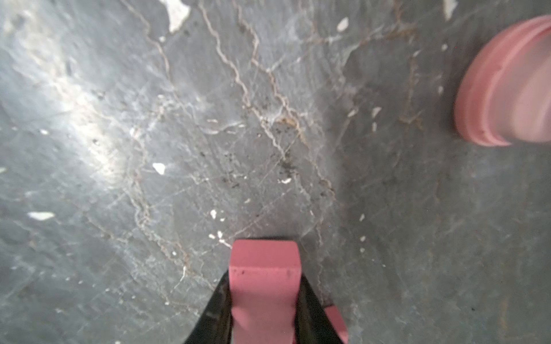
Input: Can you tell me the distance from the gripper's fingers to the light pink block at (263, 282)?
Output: About 2 cm.
